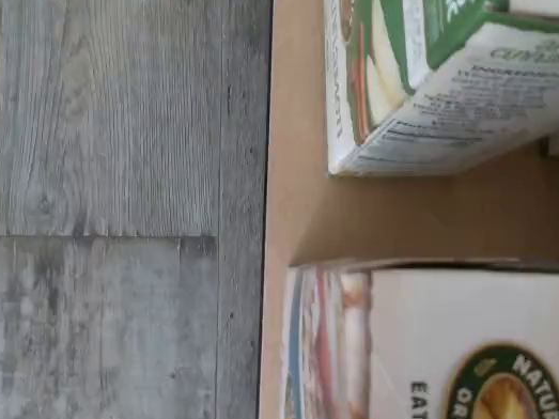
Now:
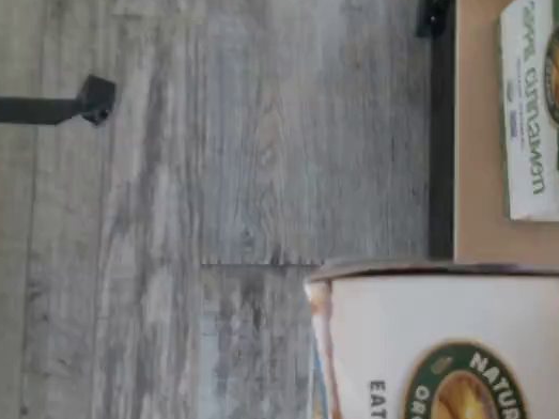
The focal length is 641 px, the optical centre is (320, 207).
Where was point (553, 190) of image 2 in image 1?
[346, 128]
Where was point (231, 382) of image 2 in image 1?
[19, 376]
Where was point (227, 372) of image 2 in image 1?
[14, 365]
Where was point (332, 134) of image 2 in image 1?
[155, 80]
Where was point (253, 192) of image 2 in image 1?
[54, 149]
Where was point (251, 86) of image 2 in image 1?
[56, 20]
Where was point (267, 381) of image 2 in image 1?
[64, 375]
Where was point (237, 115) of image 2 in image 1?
[37, 56]
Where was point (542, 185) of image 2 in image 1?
[341, 124]
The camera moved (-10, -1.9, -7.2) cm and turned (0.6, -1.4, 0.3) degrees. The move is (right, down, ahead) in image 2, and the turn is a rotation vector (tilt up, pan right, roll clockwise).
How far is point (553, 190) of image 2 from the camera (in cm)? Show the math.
Match in image 1: (346, 128)
Lens distortion: small
Corrected for the turn = (346, 128) rotated by (-0.6, 1.4, -0.3) degrees = (361, 135)
Shift in x = 361 - 553 = -192 px
Pixels from centre = 361 - 320 = 41 px
Depth = (focal length × move right - pixels from centre × move ahead) / shift = (641 × (-10) - 41 × (-7.2)) / (-192) = (-6410 - (-295.2)) / (-192) = -6114.8 / (-192) = 31.8 cm
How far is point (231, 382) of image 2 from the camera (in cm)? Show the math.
Match in image 1: (19, 376)
Lens distortion: small
Corrected for the turn = (19, 376) rotated by (-0.6, 1.4, -0.3) degrees = (38, 383)
Shift in x = 38 - 231 = -193 px
Pixels from centre = 38 - 320 = -282 px
Depth = (focal length × move right - pixels from centre × move ahead) / shift = (641 × (-10) - (-282) × (-7.2)) / (-193) = (-6410 - 2030.4) / (-193) = -8440.4 / (-193) = 43.7 cm
